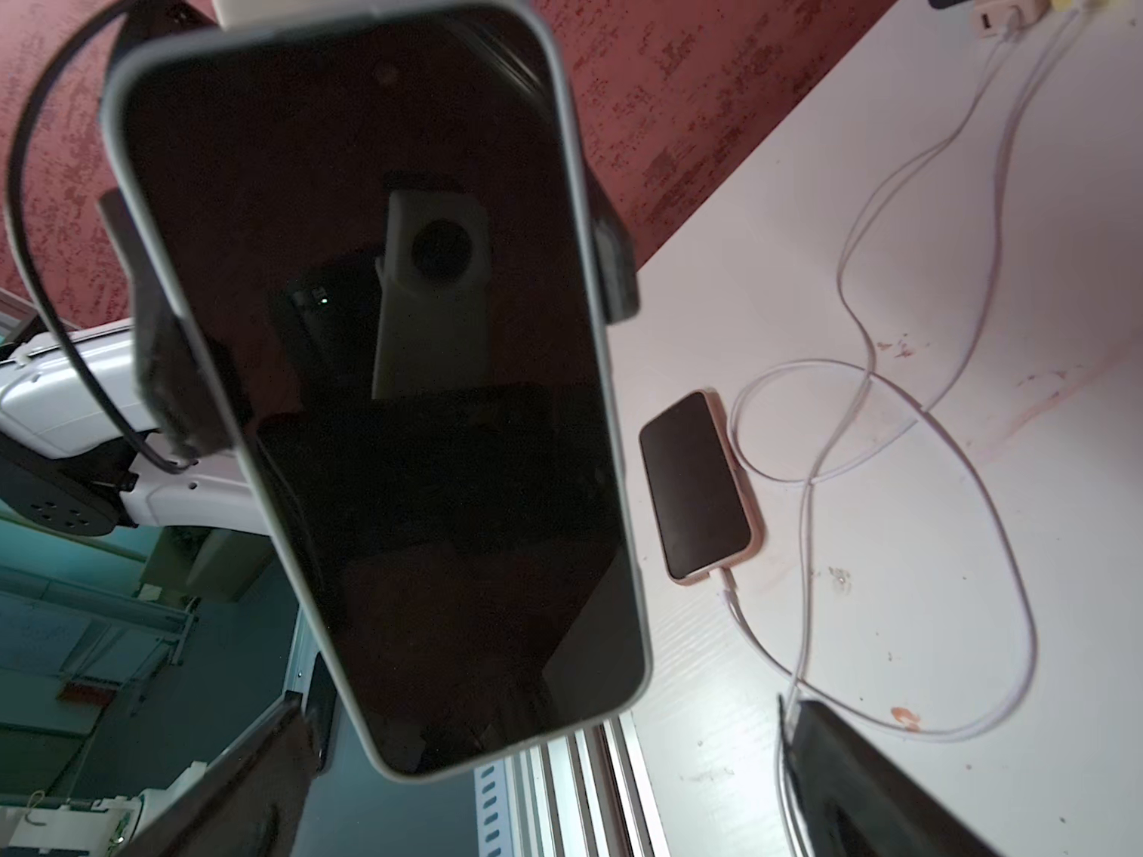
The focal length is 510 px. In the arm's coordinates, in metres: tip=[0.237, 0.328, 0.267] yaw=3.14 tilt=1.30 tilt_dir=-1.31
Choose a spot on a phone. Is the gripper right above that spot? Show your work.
Phone: at (710, 530)
Where the gripper would land: (929, 853)
Error right in the image ≈ -0.059 m
Error up in the image ≈ 0.180 m
Image right, in the arm's axes = (cos(yaw), sin(yaw)) = (cos(3.14), sin(3.14)) = (-1.000, 0.002)
Image up, in the arm's axes = (-sin(yaw), cos(yaw)) = (-0.002, -1.000)
Move = error right * image right + error up * image up = -0.059 * (-1.000, 0.002) + 0.180 * (-0.002, -1.000) = (0.059, -0.180) m
Target = tip + move = (0.237, 0.328) + (0.059, -0.180) = (0.296, 0.148) m
Length of the move = sqrt(0.059^2 + (-0.180)^2) = 0.189 m
Lined up (within 0.02 m)? 0.189 >= 0.02, so no
